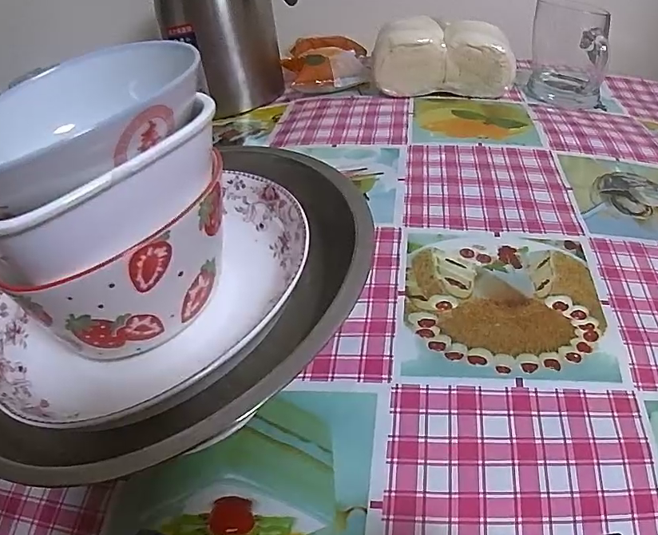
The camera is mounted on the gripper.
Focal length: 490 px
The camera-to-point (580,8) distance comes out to 16.0 in.
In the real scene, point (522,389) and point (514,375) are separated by 0.3 in, point to point.
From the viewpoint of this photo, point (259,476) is 7.7 in away.
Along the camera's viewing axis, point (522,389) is 8.4 in out.
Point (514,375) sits 8.6 in from the camera.
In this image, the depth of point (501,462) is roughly 7.3 in.
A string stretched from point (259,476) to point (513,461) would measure 4.4 in.
